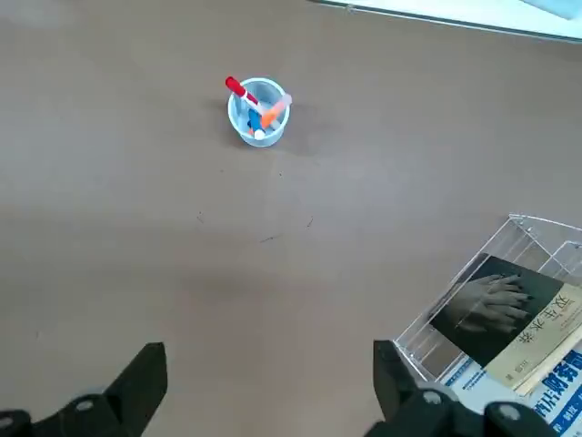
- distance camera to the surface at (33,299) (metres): 0.613
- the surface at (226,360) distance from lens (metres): 0.628
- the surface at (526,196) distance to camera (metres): 0.629
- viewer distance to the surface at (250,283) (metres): 0.623
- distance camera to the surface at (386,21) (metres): 0.610
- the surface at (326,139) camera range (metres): 0.616
